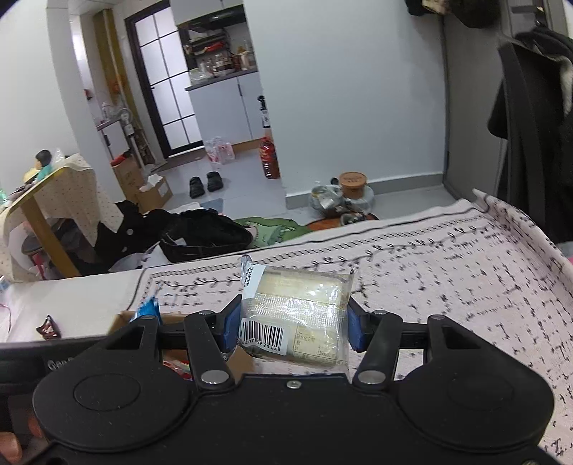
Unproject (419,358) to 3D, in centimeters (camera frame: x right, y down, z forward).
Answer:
(13.9, 13.6, 25.0)

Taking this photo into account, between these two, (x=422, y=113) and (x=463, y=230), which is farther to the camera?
(x=422, y=113)

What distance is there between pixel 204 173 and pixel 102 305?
1960 millimetres

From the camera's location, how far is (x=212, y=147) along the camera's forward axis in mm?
2279

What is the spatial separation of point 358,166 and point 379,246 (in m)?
1.063

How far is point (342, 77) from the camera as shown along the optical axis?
109.0cm

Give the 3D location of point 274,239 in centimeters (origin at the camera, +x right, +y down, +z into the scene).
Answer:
(-9.2, 1.7, 127.3)

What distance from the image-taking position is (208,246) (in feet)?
3.451

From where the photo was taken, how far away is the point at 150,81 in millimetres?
2412

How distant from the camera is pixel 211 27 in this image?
2.039 meters

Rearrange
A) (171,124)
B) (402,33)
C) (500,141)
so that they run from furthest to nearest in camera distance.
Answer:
(171,124) → (402,33) → (500,141)

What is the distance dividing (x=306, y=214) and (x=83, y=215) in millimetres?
1138

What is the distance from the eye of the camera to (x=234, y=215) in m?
1.537

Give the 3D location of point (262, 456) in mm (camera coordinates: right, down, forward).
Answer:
(-5, 38, 34)

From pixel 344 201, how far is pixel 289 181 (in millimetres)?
339

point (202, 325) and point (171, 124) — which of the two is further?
point (171, 124)

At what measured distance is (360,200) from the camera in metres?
1.278

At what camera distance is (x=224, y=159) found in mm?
2303

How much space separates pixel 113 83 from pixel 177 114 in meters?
0.968

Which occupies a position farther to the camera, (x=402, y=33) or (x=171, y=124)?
(x=171, y=124)

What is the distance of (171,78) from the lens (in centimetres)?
242.5

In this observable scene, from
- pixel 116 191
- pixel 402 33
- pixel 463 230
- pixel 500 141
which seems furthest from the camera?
pixel 116 191
